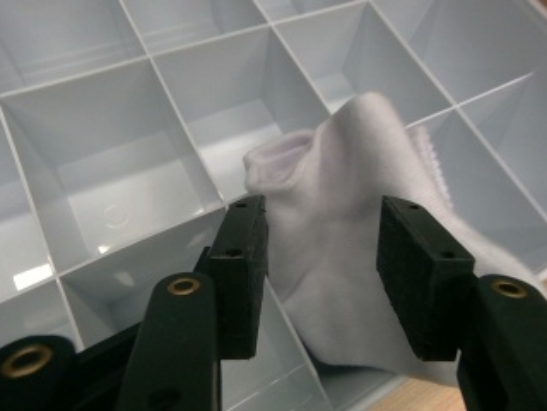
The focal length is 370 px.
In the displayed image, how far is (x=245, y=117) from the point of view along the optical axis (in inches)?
10.50

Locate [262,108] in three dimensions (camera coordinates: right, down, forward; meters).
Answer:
(-0.008, -0.070, 0.270)

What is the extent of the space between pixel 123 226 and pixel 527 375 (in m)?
0.216

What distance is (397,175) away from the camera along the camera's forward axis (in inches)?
5.04

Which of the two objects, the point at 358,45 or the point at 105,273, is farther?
the point at 358,45

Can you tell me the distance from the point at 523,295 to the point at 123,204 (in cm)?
21.7

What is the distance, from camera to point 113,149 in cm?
23.5

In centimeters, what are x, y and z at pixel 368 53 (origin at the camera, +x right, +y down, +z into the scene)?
(6.9, -11.0, 26.7)

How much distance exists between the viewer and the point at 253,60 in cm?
23.8

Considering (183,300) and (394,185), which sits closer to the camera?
(183,300)

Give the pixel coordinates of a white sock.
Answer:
(335, 214)

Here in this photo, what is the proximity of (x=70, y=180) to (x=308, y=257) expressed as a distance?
6.31 inches

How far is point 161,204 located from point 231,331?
0.563ft

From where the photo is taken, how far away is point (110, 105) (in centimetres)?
20.9

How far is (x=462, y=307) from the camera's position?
7.3 cm

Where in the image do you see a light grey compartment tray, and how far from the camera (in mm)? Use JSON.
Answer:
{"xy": [94, 95], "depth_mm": 199}

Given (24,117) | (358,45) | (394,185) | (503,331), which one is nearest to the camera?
(503,331)

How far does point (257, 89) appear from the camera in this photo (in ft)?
0.853

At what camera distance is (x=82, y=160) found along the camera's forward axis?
231 mm
